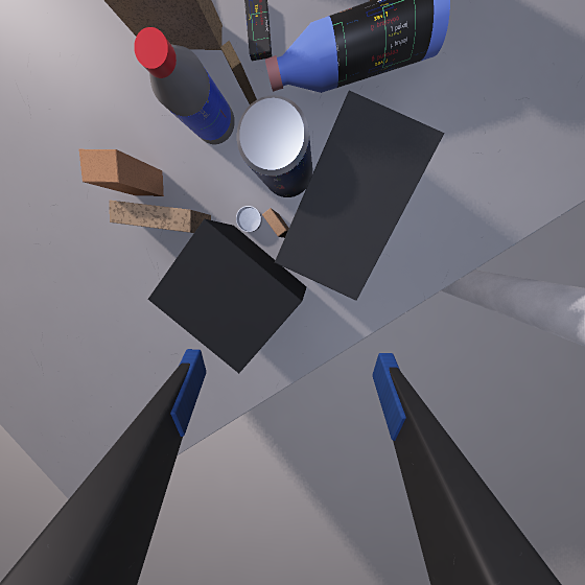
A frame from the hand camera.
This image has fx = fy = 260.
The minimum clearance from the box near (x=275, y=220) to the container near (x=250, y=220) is 0.013 meters.
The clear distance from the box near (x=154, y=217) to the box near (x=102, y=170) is 0.015 meters.
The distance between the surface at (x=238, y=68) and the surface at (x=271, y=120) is 0.099 meters.
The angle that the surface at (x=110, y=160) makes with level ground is 0°.
